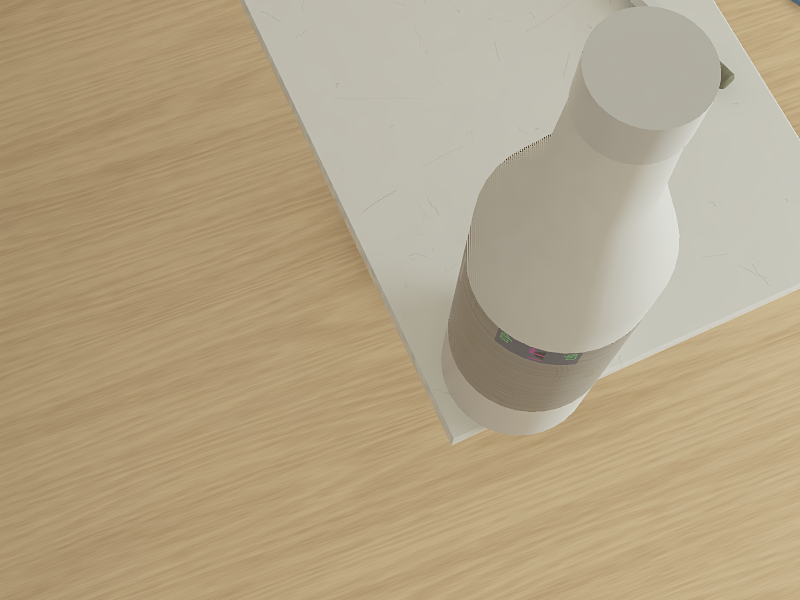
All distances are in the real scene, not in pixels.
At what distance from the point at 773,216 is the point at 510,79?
126 mm

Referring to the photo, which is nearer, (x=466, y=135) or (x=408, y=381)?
(x=466, y=135)

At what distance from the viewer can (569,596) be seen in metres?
0.571

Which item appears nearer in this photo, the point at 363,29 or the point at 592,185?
the point at 592,185

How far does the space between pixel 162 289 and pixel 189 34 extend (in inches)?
6.01

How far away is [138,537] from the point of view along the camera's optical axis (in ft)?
1.881

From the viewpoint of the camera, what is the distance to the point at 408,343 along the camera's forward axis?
0.471m

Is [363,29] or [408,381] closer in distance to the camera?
[363,29]

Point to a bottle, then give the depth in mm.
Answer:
[578, 227], 298 mm

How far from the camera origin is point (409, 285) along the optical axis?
1.571 feet

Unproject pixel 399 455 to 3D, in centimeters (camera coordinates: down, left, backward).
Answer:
(7.8, 0.0, -59.0)

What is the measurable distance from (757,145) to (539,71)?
99 mm

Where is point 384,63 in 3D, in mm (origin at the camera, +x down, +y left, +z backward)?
(-103, 7, -511)

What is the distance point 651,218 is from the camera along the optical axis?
30.1cm

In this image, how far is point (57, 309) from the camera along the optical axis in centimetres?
60.9

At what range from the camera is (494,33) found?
518 millimetres

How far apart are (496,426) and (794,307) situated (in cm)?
24.6

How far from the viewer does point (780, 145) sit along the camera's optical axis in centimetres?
50.5
